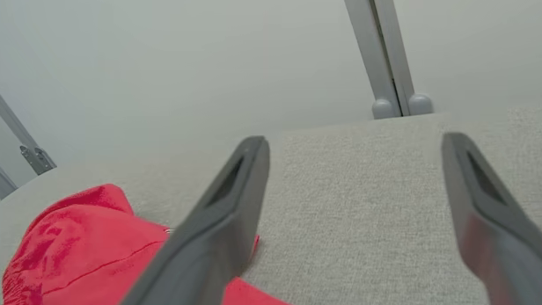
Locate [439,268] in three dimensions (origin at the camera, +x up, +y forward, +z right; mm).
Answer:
(-76, 277, 110)

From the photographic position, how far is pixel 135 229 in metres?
0.37

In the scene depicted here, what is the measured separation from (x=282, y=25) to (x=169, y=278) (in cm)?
72.8

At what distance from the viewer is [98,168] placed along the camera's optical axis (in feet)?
2.14

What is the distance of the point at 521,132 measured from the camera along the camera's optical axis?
1.169ft

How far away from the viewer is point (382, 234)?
12.63 inches

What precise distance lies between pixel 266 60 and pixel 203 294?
0.77 m

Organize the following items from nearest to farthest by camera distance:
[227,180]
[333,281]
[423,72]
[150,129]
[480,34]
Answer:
1. [227,180]
2. [333,281]
3. [480,34]
4. [423,72]
5. [150,129]

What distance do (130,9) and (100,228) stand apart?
61.4cm

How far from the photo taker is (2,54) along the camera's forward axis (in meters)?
1.12

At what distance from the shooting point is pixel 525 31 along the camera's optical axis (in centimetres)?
59.0

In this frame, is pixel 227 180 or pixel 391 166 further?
pixel 391 166

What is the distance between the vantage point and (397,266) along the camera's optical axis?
291 mm

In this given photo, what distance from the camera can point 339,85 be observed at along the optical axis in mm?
787

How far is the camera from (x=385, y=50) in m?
0.72

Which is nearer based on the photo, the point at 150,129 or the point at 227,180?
the point at 227,180

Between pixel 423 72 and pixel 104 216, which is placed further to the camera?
pixel 423 72

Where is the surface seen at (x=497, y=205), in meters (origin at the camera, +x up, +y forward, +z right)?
(-0.011, 0.080, 0.044)

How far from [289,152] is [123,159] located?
0.28 metres

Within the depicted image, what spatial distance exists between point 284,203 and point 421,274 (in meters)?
0.15

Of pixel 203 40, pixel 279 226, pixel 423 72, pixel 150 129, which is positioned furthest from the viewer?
pixel 150 129

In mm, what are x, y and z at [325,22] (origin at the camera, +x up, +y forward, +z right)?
(221, 722, 95)

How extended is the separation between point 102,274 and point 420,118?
321mm
